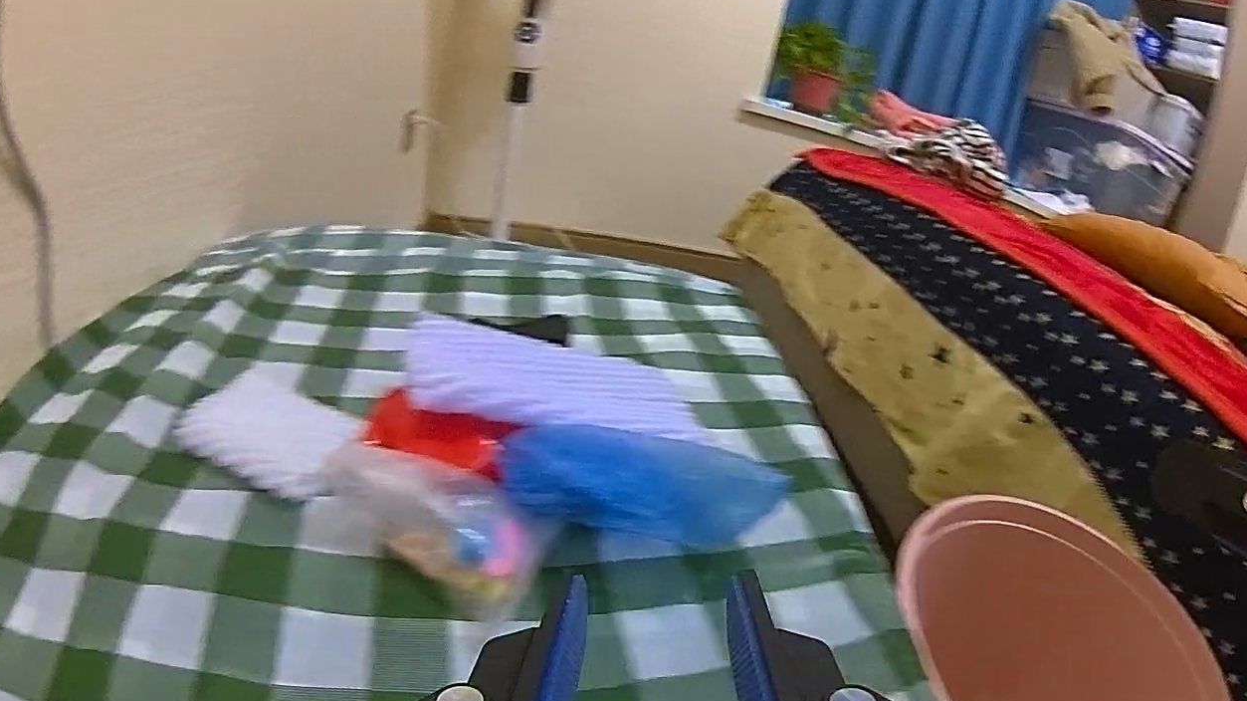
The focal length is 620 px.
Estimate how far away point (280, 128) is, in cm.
51.0
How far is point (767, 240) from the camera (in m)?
1.053
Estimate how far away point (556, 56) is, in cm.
122.5
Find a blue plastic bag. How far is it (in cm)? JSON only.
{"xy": [695, 496], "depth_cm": 22.8}
